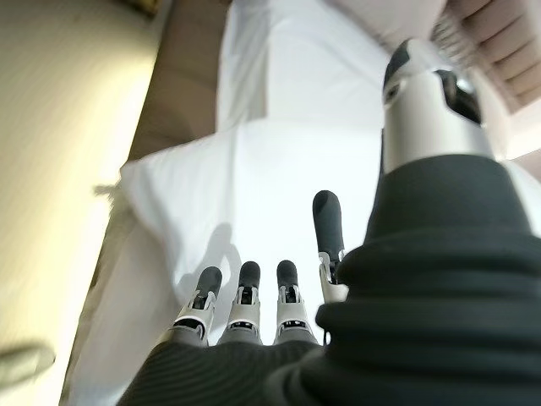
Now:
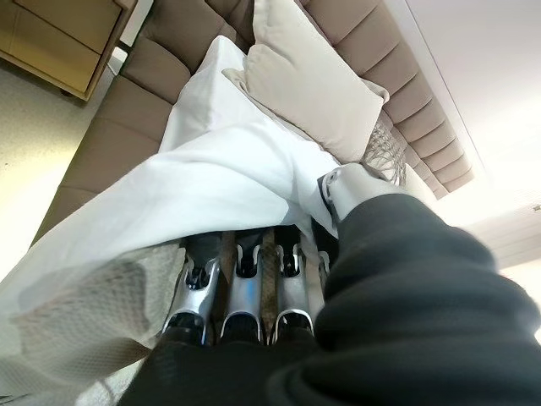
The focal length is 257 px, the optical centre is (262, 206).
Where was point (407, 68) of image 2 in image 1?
out of view
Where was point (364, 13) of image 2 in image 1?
out of view
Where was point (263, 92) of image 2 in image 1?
out of view
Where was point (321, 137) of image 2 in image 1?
[378, 25]
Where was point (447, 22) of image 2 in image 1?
out of view
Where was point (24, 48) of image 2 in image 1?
out of view
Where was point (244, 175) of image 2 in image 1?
out of view
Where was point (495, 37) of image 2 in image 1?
out of view
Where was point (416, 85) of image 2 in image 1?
out of view
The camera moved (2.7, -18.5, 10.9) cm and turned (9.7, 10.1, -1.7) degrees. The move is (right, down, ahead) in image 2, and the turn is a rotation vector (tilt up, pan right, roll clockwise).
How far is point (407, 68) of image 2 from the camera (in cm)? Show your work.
Same point in image 1: out of view, so can't triangulate
Depth ≈ 105.3 cm
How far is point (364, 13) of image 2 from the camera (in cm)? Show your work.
Same point in image 1: out of view, so can't triangulate
Depth ≈ 88.5 cm
